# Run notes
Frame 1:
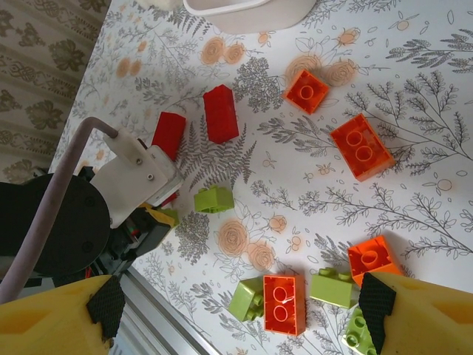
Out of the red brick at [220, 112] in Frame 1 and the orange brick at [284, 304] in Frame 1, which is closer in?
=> The orange brick
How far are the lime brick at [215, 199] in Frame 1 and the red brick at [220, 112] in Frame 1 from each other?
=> Approximately 0.104 m
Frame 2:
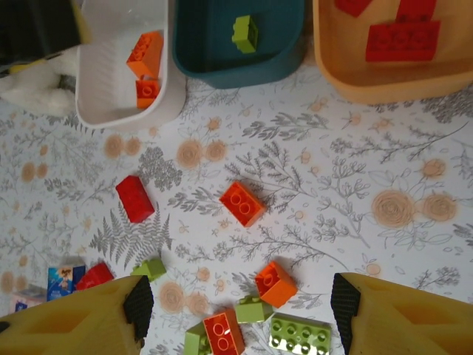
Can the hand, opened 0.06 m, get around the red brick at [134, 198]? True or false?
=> True
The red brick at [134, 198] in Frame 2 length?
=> Approximately 0.066 m
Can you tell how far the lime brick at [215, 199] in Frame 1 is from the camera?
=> Approximately 0.303 m
